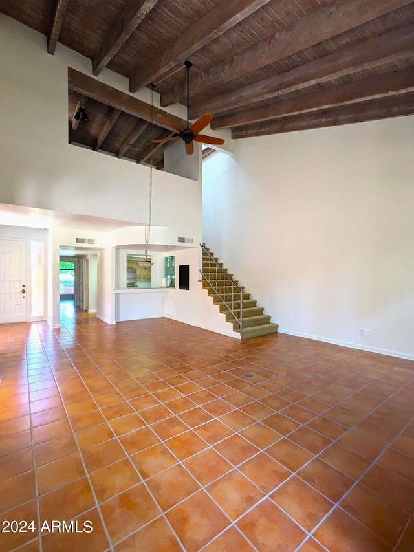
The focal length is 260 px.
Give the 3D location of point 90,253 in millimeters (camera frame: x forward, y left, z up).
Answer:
(9445, 4192, 813)

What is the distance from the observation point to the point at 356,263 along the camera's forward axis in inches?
213

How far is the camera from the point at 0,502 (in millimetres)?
1771

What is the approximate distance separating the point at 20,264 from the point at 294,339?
25.7 ft

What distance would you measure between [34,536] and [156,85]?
6931 mm

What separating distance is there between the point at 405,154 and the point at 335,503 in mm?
5505

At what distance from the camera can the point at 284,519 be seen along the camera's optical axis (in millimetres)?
1678

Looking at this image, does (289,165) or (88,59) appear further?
(289,165)

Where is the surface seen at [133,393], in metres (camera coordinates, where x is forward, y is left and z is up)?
(3.37, 0.94, -1.51)

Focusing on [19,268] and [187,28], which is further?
[19,268]

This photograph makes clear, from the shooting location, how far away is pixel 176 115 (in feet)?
21.1

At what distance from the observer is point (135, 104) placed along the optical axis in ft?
18.7

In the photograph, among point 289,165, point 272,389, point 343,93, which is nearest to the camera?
point 272,389

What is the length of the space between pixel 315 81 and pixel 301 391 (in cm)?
475

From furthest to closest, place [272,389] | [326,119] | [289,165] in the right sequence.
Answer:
[289,165] → [326,119] → [272,389]

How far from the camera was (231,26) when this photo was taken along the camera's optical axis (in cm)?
341

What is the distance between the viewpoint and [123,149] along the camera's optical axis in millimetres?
8008

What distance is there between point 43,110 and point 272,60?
3826 mm

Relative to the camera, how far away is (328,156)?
578cm

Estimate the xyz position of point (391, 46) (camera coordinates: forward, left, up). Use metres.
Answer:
(3.44, -2.42, 3.00)

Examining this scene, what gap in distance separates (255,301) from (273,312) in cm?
62

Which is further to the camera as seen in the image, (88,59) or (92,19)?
(88,59)

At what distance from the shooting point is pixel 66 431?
2561mm
